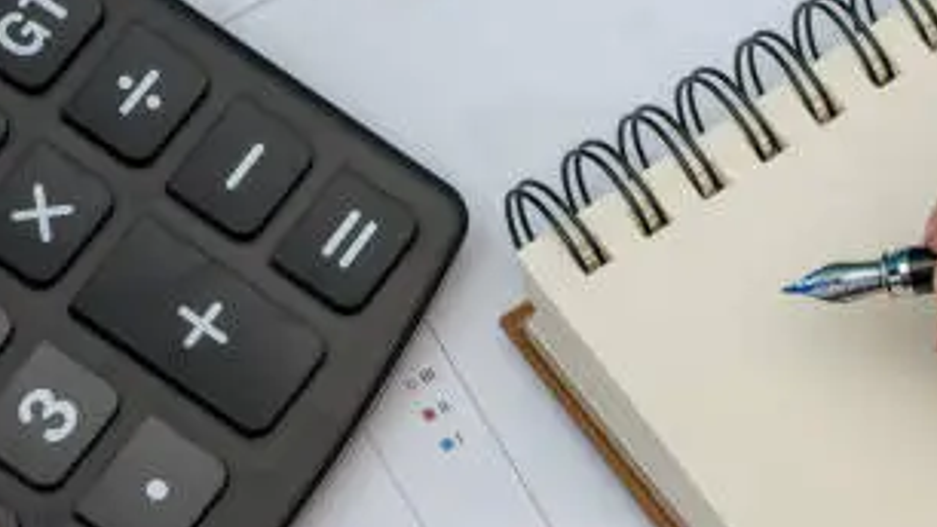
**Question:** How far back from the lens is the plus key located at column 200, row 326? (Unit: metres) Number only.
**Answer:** 0.503

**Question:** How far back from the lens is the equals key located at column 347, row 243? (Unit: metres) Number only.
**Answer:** 0.510

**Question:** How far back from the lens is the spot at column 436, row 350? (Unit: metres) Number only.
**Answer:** 0.525

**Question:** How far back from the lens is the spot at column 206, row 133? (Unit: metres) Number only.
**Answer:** 0.511

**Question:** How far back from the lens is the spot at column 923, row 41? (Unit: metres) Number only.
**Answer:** 0.523

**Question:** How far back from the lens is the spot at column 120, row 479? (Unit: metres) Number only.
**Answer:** 0.496

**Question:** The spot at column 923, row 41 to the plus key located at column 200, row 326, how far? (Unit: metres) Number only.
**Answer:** 0.123

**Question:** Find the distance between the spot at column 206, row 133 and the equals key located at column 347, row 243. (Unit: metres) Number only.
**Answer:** 0.028

